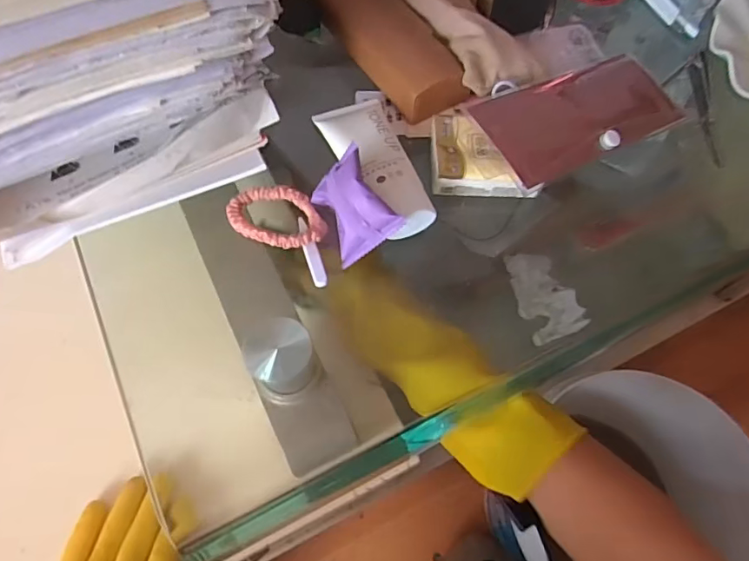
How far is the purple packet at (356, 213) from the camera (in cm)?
32.8
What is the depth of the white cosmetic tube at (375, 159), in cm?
35.9
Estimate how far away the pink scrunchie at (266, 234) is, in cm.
34.2
